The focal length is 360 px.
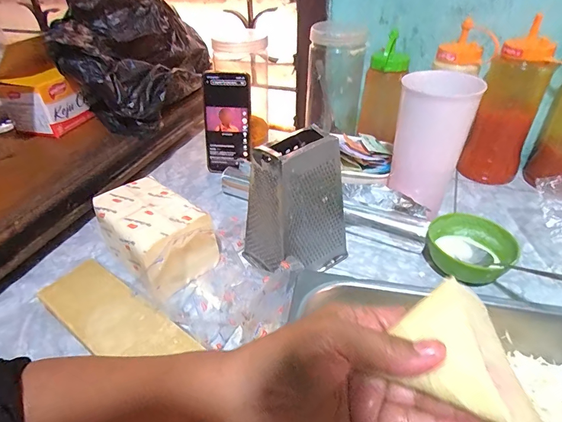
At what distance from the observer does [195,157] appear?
0.67 m

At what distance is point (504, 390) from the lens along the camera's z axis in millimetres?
190

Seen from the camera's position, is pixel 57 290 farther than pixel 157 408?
Yes

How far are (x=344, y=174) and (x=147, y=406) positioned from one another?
397 millimetres

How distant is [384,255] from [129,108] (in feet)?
1.42

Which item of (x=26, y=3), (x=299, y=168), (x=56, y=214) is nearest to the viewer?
(x=299, y=168)

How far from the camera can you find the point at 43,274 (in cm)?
44.8

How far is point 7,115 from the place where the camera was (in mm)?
593

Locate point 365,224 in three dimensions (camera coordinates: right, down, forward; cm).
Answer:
(11.1, 1.7, 49.2)

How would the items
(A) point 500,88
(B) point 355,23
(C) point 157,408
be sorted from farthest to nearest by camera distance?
1. (B) point 355,23
2. (A) point 500,88
3. (C) point 157,408

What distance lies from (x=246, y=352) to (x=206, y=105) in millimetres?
469

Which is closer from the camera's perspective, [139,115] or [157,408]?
[157,408]

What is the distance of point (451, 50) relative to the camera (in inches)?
21.04

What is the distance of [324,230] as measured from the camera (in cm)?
43.0

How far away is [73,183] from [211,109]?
24.0 centimetres

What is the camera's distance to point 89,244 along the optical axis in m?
0.49

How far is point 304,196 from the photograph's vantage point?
1.246 ft

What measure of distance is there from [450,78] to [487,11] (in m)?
0.20

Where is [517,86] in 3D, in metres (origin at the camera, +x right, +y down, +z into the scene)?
(0.331, -0.175, 0.526)

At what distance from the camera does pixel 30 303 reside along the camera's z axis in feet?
1.33

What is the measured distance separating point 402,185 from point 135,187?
360mm

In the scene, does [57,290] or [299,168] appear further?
[57,290]

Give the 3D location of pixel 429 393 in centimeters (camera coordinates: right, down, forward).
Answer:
(7.6, 9.4, 19.6)
